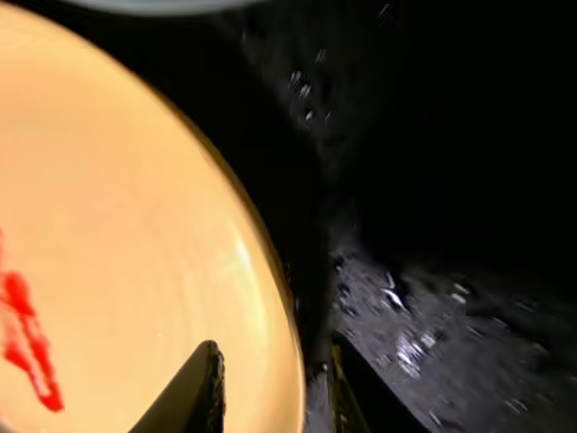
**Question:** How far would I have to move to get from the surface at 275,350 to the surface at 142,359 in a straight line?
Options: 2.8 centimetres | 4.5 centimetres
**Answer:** 4.5 centimetres

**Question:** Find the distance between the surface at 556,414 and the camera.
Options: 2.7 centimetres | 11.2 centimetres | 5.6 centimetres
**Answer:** 11.2 centimetres

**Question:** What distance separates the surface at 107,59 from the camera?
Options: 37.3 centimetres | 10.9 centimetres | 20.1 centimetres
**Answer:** 10.9 centimetres

